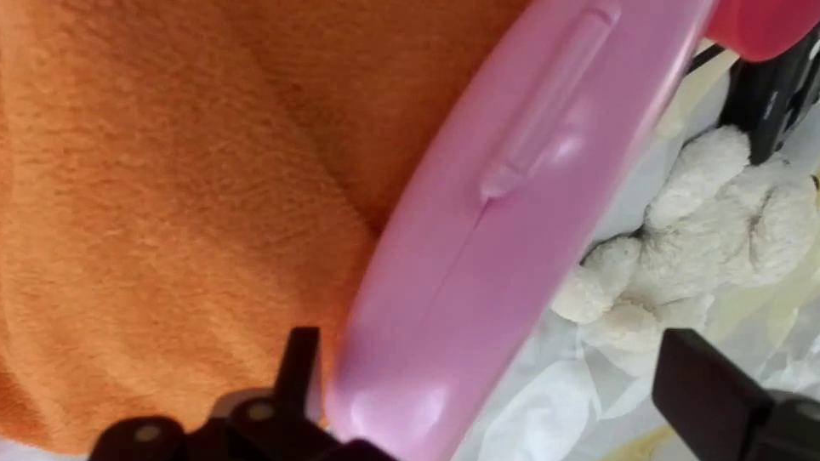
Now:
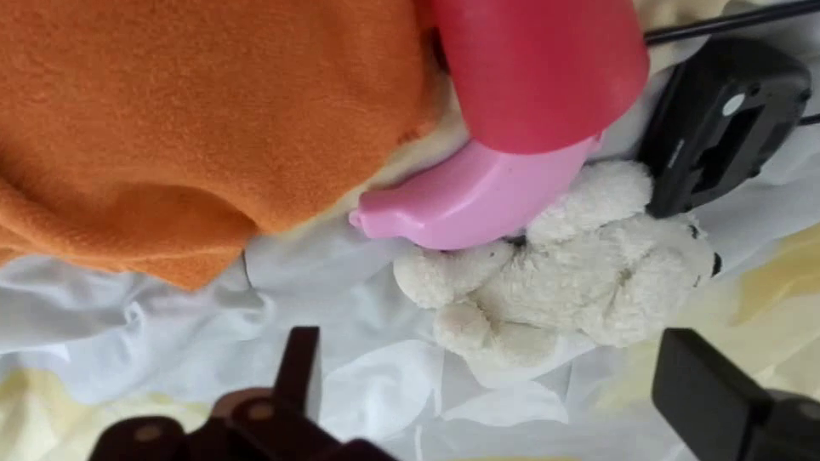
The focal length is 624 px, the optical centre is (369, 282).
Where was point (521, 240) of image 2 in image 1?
[639, 231]
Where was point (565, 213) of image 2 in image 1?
[690, 189]
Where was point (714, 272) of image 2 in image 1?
[818, 188]
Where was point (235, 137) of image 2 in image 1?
hidden
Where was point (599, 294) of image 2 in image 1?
[737, 246]
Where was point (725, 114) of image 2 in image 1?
[810, 58]
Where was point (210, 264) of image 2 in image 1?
hidden
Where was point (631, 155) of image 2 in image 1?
[718, 122]
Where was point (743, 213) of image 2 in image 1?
[800, 137]
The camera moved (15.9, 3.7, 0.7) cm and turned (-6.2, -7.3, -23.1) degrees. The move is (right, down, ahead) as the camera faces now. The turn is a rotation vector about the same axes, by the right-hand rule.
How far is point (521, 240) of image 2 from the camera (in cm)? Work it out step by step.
In image 1: (639, 231)
Lens distortion: small
Corrected for the turn = (639, 231) rotated by (6.2, 7.3, 23.1) degrees = (751, 294)
Parallax in x = 751 − 521 = 230 px
Pixels from centre = 751 − 369 = 382 px
Depth = (focal length × move right − pixels from centre × move ahead) / parallax = (624 × 15.9 − 382 × 0.7) / 230 = (9921.6 − 267.4) / 230 = 9654.2 / 230 = 42.0 cm
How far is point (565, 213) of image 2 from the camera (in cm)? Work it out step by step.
In image 1: (690, 189)
Lens distortion: small
Corrected for the turn = (690, 189) rotated by (6.2, 7.3, 23.1) degrees = (827, 274)
Parallax in x = 827 − 565 = 262 px
Pixels from centre = 827 − 369 = 458 px
Depth = (focal length × move right − pixels from centre × move ahead) / parallax = (624 × 15.9 − 458 × 0.7) / 262 = (9921.6 − 320.6) / 262 = 9601 / 262 = 36.6 cm
